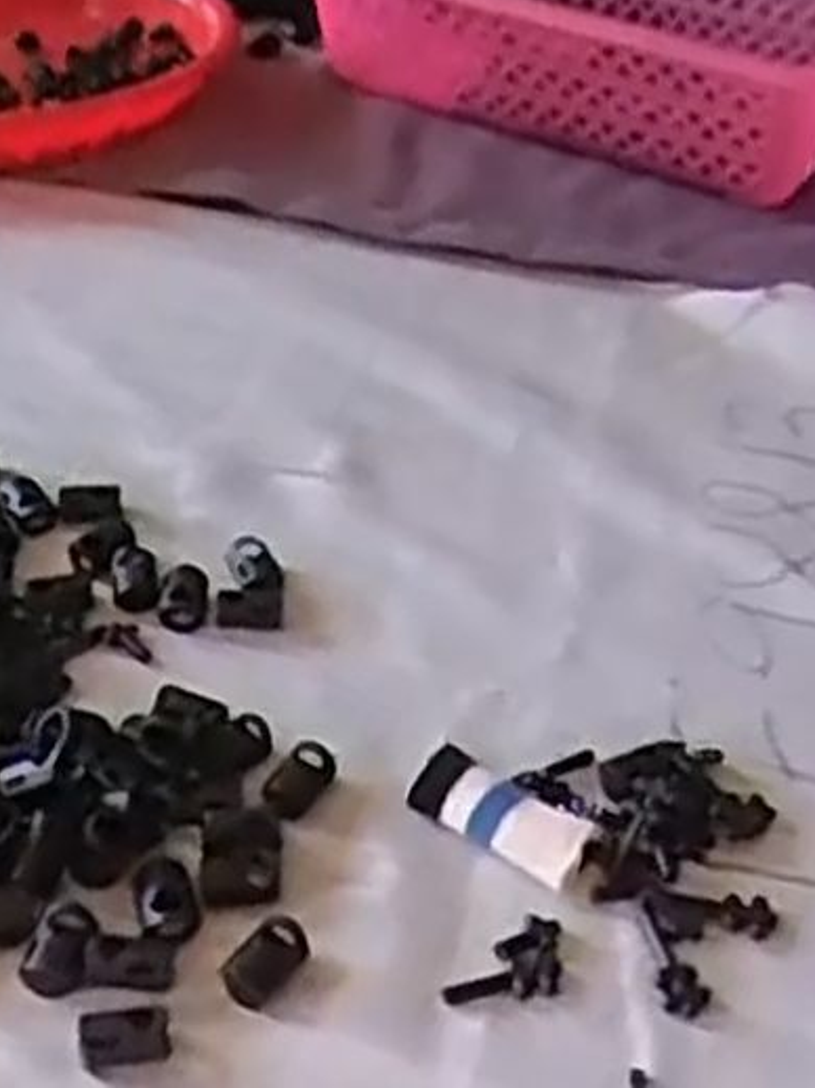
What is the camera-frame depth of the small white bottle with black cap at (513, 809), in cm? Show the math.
Edges: (419, 771), (584, 862)
Physical span across the line of sight ≈ 4.8 cm
Apparent span = √((584 - 419)² + (862 - 771)²) = 188 px
Focal length ≈ 1560 px
Distance = focal length × physical span / apparent span = 1560 × 4.8 / 188 = 39.8 cm
